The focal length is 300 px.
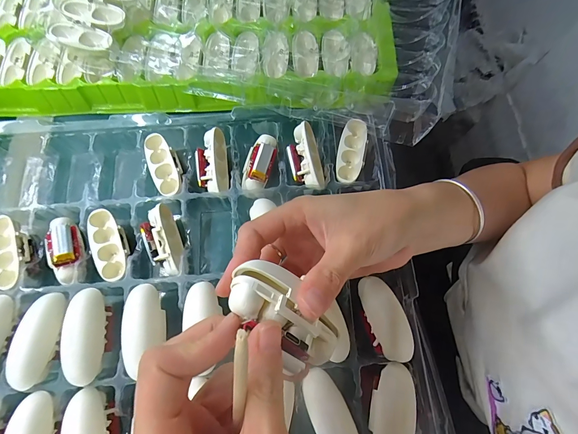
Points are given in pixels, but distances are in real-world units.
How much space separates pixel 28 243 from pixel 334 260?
27.5 centimetres

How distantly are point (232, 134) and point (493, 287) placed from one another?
26.1cm

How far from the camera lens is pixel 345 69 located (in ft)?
0.97

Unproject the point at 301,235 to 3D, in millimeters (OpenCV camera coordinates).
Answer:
(8, 12, 192)

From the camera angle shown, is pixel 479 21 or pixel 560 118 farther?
pixel 479 21

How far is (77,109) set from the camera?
319mm

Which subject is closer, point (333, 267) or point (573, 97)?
point (333, 267)

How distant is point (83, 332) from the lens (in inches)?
8.68

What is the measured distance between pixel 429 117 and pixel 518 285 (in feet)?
0.48

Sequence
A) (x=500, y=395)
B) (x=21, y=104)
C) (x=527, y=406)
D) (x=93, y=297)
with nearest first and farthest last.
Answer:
(x=527, y=406), (x=500, y=395), (x=93, y=297), (x=21, y=104)

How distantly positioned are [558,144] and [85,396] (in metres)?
0.87

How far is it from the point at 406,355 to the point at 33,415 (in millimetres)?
266

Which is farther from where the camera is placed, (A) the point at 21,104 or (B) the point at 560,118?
(B) the point at 560,118

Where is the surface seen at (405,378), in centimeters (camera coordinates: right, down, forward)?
(8.4, 11.7, 21.6)

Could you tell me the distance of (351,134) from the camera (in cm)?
28.2

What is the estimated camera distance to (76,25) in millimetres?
299

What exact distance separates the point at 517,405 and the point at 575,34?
683 mm

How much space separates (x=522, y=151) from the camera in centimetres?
74.1

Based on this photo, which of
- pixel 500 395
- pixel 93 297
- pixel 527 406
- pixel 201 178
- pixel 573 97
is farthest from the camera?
pixel 573 97

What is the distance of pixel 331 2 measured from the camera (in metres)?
0.34

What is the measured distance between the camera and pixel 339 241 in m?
0.17

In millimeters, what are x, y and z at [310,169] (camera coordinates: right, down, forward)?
(20, -43, 272)

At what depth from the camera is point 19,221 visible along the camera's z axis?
0.885 feet
